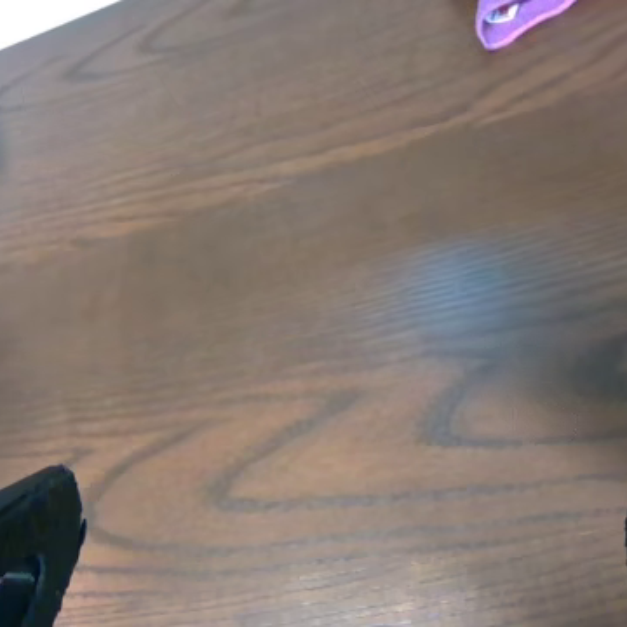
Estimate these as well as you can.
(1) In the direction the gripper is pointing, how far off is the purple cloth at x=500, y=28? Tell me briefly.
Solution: 0.411 metres.
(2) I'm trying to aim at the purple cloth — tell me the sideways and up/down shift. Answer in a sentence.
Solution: Move 0.112 metres right and 0.089 metres up to align with the purple cloth.
